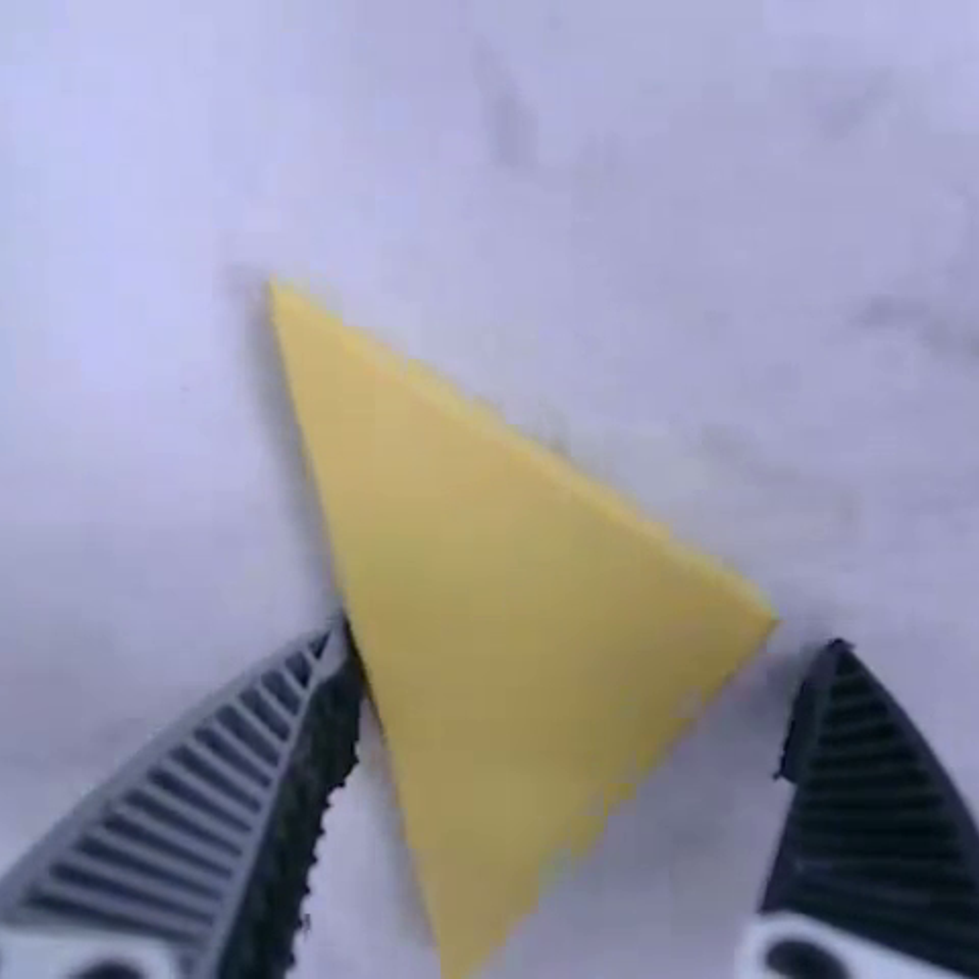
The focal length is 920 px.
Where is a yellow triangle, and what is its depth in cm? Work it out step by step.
Position in the image: (545, 641)
Edge pixels: (355, 634), (682, 547)
Size in the image = sqrt((682 - 355)^2 + (634 - 547)^2) = 338 px
Actual size ≈ 4.4 cm
Depth = focal length * actual size / size in the image = 920 * 4.4 / 338 = 12.0 cm
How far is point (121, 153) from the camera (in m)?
0.12
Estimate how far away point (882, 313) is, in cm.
11.5
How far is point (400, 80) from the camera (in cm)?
11.2
